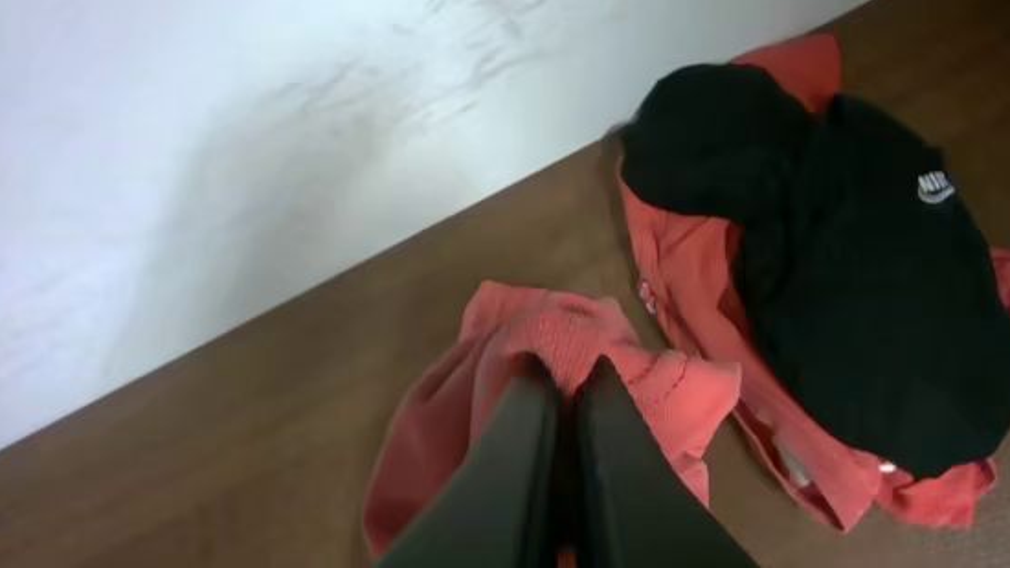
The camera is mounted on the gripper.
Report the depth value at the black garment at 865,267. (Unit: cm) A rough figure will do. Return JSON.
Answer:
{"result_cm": 37}
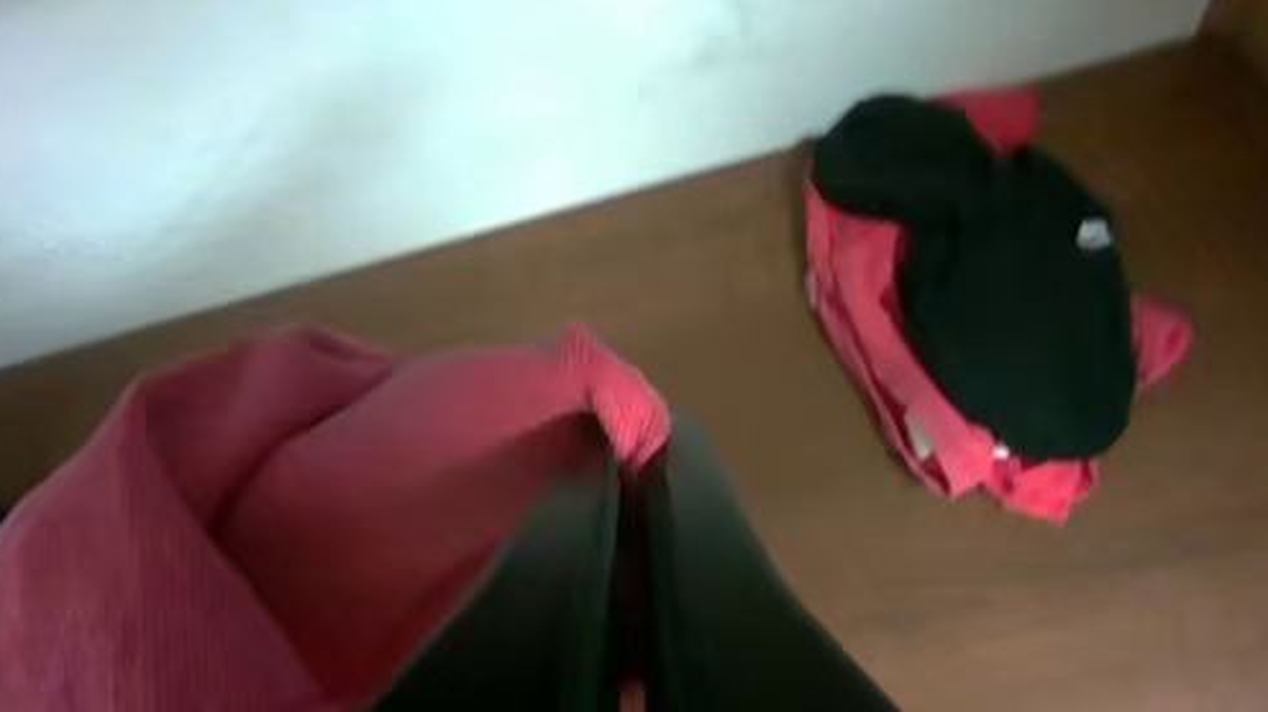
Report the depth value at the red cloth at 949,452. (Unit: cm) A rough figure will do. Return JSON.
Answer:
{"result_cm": 56}
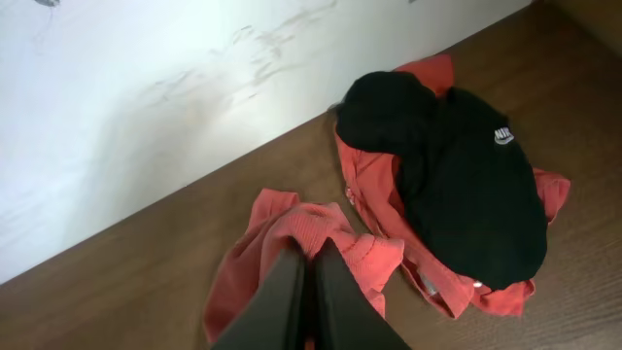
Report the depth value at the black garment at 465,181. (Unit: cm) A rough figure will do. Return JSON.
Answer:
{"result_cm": 37}
